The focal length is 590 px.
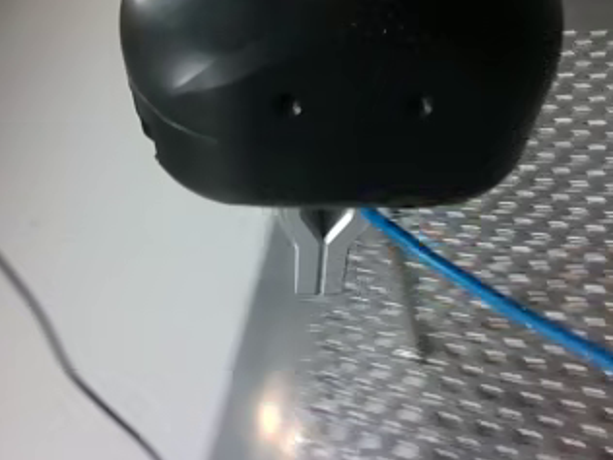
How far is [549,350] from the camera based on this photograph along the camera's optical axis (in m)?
0.335

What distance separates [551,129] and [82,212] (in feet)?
1.168

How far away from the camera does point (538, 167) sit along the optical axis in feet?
1.289

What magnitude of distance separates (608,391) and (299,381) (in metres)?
0.168

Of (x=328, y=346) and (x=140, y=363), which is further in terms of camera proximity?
(x=140, y=363)

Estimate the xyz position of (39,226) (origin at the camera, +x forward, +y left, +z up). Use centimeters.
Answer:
(47.7, 22.0, 0.3)

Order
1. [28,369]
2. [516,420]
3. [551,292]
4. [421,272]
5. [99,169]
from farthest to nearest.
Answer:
[99,169]
[28,369]
[421,272]
[551,292]
[516,420]

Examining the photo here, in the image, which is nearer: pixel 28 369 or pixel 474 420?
pixel 474 420

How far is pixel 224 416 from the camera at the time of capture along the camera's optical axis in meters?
0.356

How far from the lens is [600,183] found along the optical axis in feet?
1.242

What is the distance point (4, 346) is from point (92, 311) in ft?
0.240

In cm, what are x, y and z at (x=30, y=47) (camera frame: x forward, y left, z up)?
(60.9, 28.7, 19.0)

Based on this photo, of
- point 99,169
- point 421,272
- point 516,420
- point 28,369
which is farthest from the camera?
point 99,169

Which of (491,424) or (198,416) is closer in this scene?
(491,424)

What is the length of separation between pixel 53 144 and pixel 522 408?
43.6cm

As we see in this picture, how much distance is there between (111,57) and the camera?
1.869ft

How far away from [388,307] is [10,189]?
0.352 meters

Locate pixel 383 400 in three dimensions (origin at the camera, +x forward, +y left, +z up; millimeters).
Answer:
(341, -44, -99)

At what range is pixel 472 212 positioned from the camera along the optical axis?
38.7cm

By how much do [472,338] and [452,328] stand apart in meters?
0.012

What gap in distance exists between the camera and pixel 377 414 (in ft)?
1.108

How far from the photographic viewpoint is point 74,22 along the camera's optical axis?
615 mm

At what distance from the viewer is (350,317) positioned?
0.370 meters
